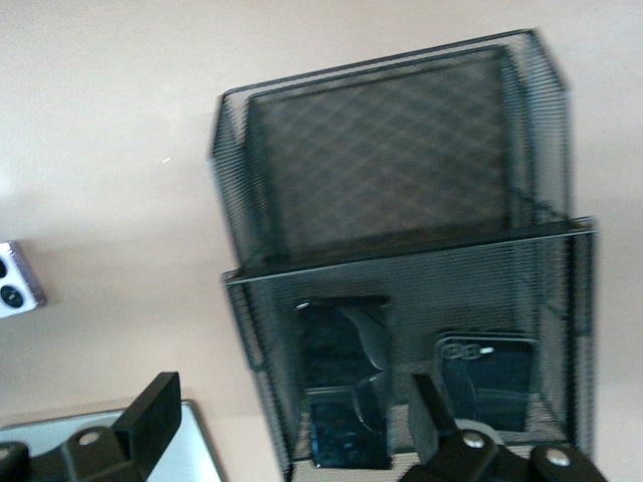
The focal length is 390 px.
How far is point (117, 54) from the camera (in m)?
0.387
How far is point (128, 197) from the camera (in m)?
0.430
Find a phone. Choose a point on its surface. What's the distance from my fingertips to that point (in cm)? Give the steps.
Where the fingertips would meet: at (298, 384), depth ≈ 16.4 cm
Phone: at (485, 369), depth ≈ 29.1 cm
Ahead = object depth − fingertip depth = 29.1 − 16.4 = 12.7 cm
Right of the fingertips ≈ 13.3 cm
Down from the fingertips ≈ 3.6 cm
Total distance = √(ahead² + right² + down²) = √(12.7² + 13.3² + 3.6²) = 18.7 cm
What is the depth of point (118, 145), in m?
0.414
